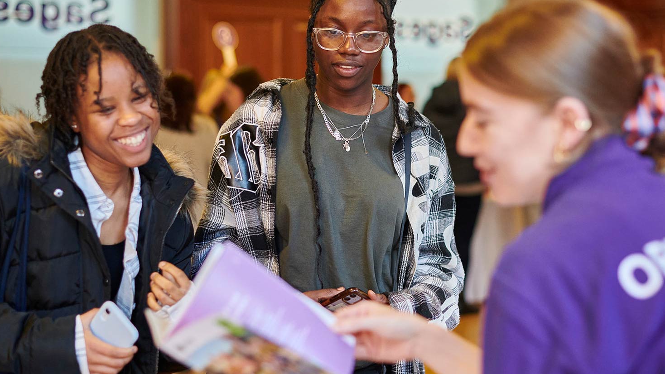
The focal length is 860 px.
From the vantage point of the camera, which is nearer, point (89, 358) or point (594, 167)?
point (594, 167)

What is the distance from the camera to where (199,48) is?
6819 mm

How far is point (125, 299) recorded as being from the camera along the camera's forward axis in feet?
6.16

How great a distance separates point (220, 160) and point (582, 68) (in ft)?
3.85

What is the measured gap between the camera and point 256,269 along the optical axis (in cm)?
115

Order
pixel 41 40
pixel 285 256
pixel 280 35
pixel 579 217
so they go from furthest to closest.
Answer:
pixel 280 35
pixel 41 40
pixel 285 256
pixel 579 217

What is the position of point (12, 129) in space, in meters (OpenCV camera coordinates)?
(-0.66, -0.12, 1.81)

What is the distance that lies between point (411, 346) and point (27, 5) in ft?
17.1

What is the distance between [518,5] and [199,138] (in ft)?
12.8

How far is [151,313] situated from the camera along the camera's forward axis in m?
1.51

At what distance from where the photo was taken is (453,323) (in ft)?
7.30

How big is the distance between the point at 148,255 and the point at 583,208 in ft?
3.56

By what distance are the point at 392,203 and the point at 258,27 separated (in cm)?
530

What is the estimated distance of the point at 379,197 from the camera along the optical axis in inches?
82.9

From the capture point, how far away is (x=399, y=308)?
6.66ft

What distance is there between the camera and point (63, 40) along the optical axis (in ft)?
6.30

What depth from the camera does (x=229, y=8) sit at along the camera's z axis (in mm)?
7009

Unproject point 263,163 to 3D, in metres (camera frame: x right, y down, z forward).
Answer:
(-0.17, -0.06, 2.12)

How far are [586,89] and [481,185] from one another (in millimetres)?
4794

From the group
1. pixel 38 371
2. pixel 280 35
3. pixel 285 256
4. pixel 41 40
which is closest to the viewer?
pixel 38 371

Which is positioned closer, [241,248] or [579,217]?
[579,217]

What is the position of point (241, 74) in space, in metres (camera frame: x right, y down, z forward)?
(-0.61, -0.75, 5.76)

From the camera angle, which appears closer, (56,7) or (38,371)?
(38,371)
